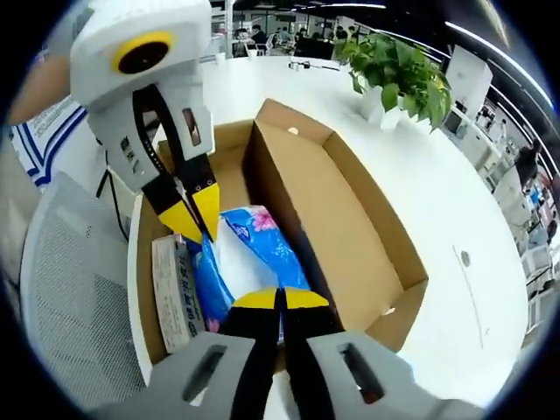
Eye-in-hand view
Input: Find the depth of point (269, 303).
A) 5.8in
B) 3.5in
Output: B
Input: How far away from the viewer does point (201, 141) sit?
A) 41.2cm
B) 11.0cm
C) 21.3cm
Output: B
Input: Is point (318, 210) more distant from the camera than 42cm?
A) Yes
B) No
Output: B
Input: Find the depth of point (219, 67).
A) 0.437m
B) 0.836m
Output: B
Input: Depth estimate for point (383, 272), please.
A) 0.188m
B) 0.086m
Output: A
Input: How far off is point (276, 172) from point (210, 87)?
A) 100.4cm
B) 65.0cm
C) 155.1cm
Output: B
